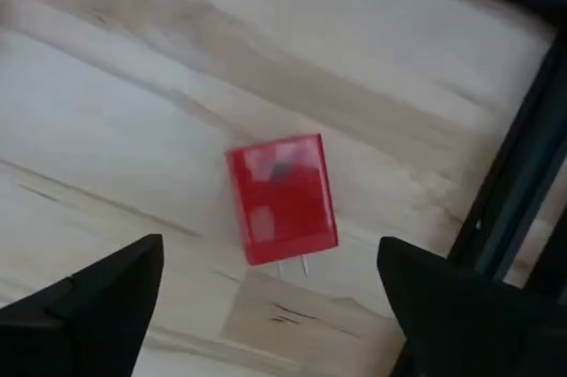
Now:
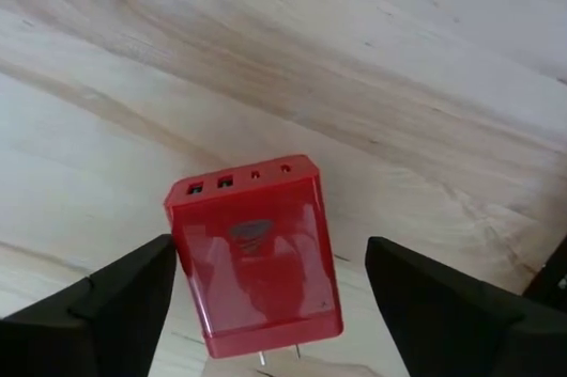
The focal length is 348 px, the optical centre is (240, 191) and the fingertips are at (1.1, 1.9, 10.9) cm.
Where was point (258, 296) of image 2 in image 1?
[285, 215]
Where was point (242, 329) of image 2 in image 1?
[271, 241]
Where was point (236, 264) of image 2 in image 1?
[273, 192]
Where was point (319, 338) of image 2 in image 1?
[322, 248]
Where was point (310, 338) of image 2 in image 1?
[316, 248]
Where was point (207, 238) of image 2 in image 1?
[250, 173]
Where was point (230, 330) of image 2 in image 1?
[263, 242]
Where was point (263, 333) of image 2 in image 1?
[285, 244]
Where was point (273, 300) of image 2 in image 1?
[294, 218]
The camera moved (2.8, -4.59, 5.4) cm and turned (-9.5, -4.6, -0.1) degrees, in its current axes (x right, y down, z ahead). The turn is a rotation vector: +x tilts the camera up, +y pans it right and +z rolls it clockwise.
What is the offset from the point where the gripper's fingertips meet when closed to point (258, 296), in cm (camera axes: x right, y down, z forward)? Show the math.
Match in image 1: (285, 215)
Lens distortion: small
Without the rotation = (285, 215) rotated by (9.5, 4.6, 0.1) degrees = (314, 157)
Shift in y = 157 - 296 = -139 px
Pixels from centre = 157 - 191 = -34 px
Depth = (focal length · move down - pixels from centre · move ahead) / shift = (348 · (-4.59) - (-34) · 5.4) / (-139) = (-1597.32 - (-183.6)) / (-139) = -1413.72 / (-139) = 10.2 cm
Right of the camera = (x - centre x) · depth / focal length = (258 - 240) · 10.2 / 348 = 0.5 cm
Down from the camera = (y - centre y) · depth / focal length = (296 - 191) · 10.2 / 348 = 3.1 cm
Offset = (right, down, depth) - fingertips = (0.5, 3.1, 10.2) - (1.1, 1.9, 10.9) = (-0.6, 1.2, -0.7) cm
Would the fingertips close on that exact spot? yes
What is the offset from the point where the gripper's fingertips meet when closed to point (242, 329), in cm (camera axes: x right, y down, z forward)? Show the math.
Match in image 1: (271, 241)
Lens distortion: small
Without the rotation = (271, 241) rotated by (9.5, 4.6, 0.1) degrees = (299, 183)
Shift in y = 183 - 329 = -146 px
Pixels from centre = 183 - 191 = -8 px
Depth = (focal length · move down - pixels from centre · move ahead) / shift = (348 · (-4.59) - (-8) · 5.4) / (-146) = (-1597.32 - (-43.2)) / (-146) = -1554.12 / (-146) = 10.6 cm
Right of the camera = (x - centre x) · depth / focal length = (242 - 240) · 10.6 / 348 = 0.1 cm
Down from the camera = (y - centre y) · depth / focal length = (329 - 191) · 10.6 / 348 = 4.2 cm
Offset = (right, down, depth) - fingertips = (0.1, 4.2, 10.6) - (1.1, 1.9, 10.9) = (-1.0, 2.3, -0.3) cm
Would the fingertips close on that exact spot? no
